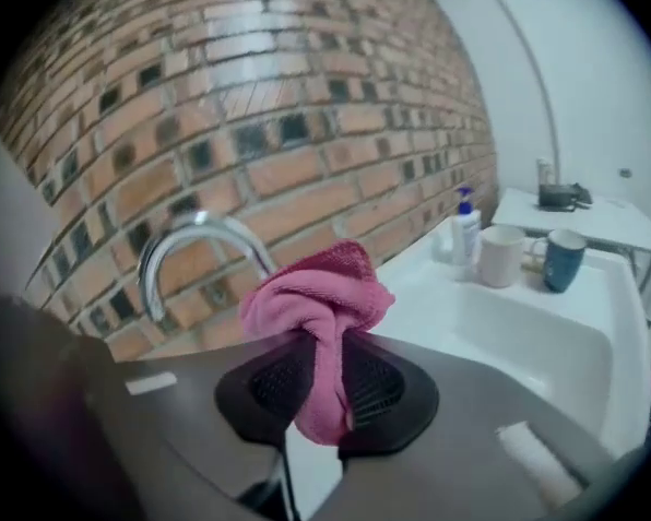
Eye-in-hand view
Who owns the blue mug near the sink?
I can't tell from the photo who owns the blue mug.
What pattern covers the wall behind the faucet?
Brick pattern
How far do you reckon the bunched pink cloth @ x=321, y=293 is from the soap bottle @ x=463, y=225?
34.7 centimeters
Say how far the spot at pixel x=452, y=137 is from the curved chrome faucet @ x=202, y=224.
66.4 centimeters
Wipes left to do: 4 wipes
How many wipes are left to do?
There are 4 wipes left to do.
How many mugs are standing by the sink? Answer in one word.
Two
